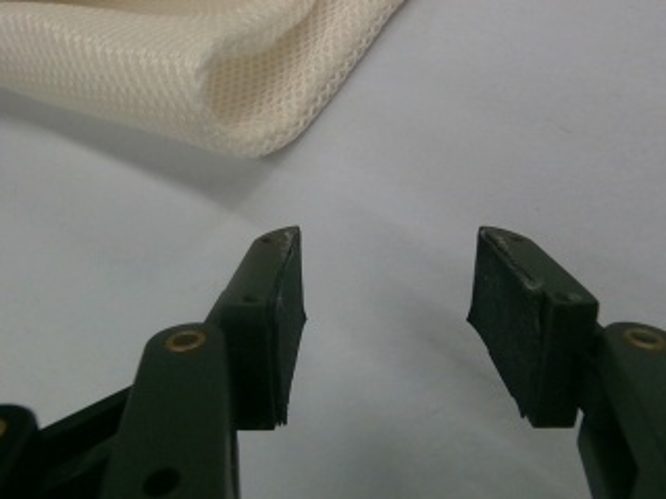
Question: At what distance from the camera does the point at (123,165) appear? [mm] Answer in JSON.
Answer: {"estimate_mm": 191}

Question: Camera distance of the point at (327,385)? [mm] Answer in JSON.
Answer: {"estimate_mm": 135}

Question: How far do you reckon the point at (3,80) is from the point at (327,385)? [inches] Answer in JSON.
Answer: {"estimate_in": 7.1}

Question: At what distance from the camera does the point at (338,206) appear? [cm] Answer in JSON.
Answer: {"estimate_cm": 16.0}

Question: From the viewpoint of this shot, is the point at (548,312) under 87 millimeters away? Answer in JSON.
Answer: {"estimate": true}

